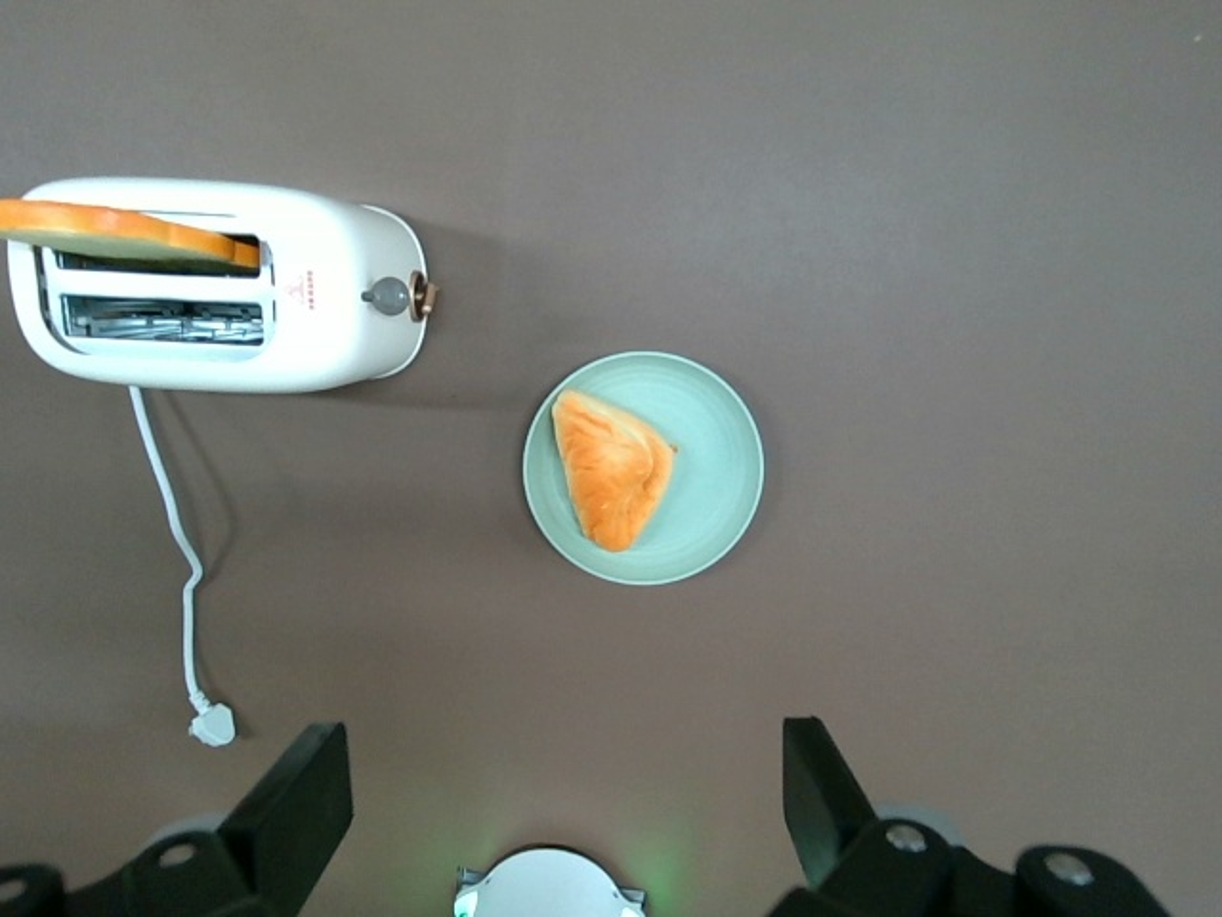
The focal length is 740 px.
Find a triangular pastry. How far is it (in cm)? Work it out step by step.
Location: (617, 459)
Opposite edges: (577, 513), (627, 412)
Apparent span = sqrt((627 - 577)**2 + (513 - 412)**2) = 113 px
Physical span ~ 9.2 cm
Distance = focal length * physical span / apparent span = 740 * 9.2 / 113 = 60.2 cm
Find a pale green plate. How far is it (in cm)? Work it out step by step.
Location: (711, 501)
Opposite edges: (524, 468), (762, 468)
Apparent span = 762 - 524 = 238 px
Physical span ~ 19.9 cm
Distance = focal length * physical span / apparent span = 740 * 19.9 / 238 = 61.9 cm
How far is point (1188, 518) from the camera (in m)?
0.63
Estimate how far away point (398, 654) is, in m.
0.67
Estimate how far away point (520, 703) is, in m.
0.68
